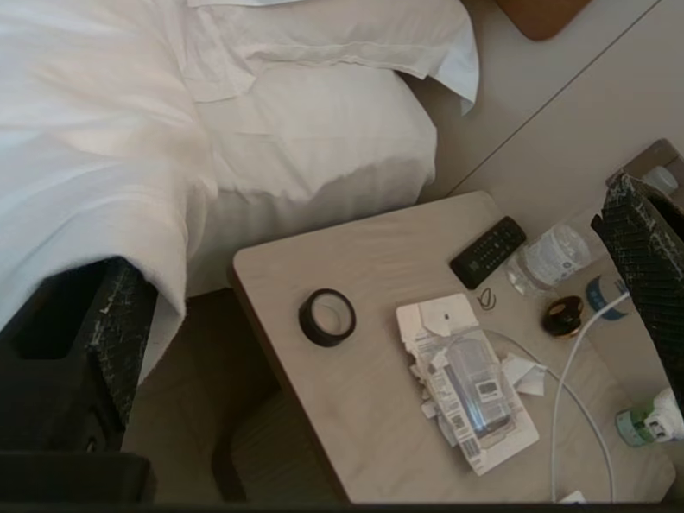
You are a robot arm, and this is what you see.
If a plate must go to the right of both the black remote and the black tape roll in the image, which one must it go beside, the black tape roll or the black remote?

the black remote

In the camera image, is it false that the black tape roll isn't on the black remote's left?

yes

